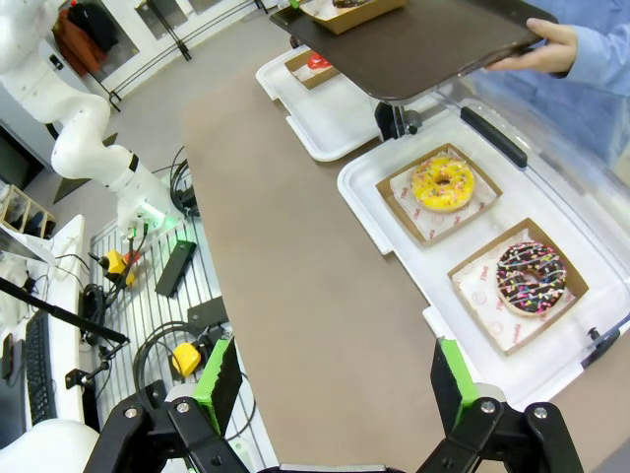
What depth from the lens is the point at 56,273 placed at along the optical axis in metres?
0.978

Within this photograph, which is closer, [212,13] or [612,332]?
[612,332]

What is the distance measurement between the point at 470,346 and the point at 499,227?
175mm

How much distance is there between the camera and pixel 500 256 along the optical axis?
1.390 ft

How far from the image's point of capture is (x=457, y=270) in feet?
1.446

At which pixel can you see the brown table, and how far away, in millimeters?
(296,246), 568 millimeters

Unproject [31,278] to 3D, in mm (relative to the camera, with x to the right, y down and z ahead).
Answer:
(-1080, 126, 1020)

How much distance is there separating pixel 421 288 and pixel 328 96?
1.553 ft

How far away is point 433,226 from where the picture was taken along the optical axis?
0.499 metres

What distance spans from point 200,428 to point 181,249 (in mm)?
828

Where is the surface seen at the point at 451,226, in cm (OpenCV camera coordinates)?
(18.7, -2.6, 48.7)

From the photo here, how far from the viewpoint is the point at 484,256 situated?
0.441 meters

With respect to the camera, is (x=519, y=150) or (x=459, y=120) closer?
(x=519, y=150)

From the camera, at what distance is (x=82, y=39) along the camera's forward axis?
294.4cm

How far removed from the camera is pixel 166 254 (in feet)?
2.894

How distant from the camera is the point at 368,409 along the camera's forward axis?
40.8cm

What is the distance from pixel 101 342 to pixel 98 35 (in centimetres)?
406.3
